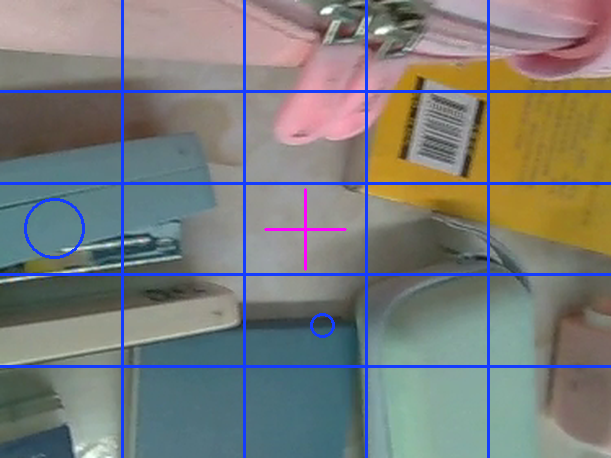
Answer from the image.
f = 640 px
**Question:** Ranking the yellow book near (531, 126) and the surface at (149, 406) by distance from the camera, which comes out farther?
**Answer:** The yellow book near (531, 126).

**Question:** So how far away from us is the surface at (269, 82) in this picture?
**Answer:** 25.1 centimetres.

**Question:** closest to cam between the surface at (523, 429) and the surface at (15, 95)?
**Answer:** The surface at (15, 95).

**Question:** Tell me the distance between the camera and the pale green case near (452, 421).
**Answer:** 25.5 centimetres.

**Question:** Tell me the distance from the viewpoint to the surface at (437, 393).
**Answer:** 25.0 centimetres.

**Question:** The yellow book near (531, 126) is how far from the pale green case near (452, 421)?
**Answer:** 13.9 centimetres.

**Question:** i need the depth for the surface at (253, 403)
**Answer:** 24.8 centimetres.

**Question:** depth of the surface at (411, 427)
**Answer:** 25.3 centimetres.

